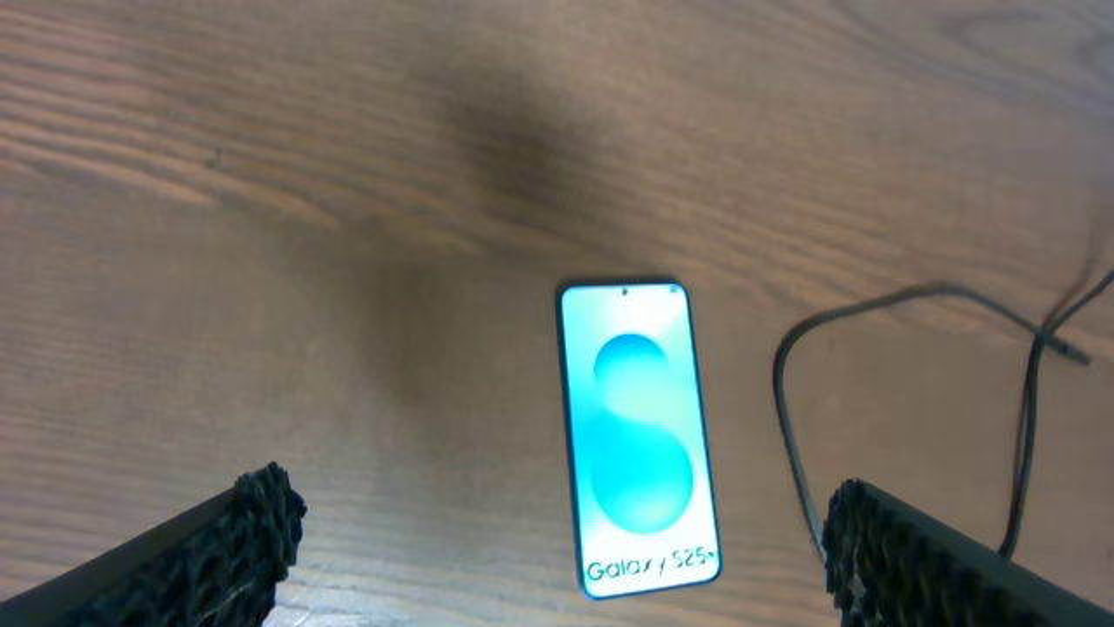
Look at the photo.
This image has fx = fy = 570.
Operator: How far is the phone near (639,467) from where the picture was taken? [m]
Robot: 0.287 meters.
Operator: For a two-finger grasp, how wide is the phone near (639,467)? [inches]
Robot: 2.9 inches.
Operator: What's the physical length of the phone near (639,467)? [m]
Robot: 0.155 meters.
